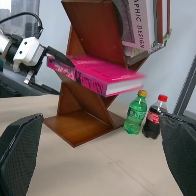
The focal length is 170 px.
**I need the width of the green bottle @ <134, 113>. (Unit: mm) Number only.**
59

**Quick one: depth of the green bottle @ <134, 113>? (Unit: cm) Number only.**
55.9

